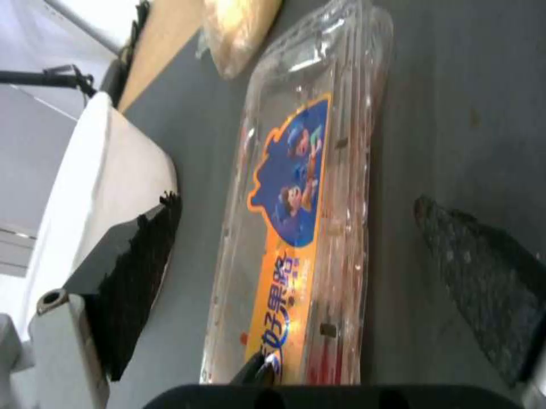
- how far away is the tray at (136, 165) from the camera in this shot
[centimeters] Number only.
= 27.6
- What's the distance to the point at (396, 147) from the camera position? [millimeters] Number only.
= 158
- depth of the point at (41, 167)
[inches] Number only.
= 37.3
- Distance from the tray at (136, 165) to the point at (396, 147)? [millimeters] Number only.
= 239
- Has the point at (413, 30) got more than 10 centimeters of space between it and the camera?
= Yes.
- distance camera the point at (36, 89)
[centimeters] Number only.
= 96.0
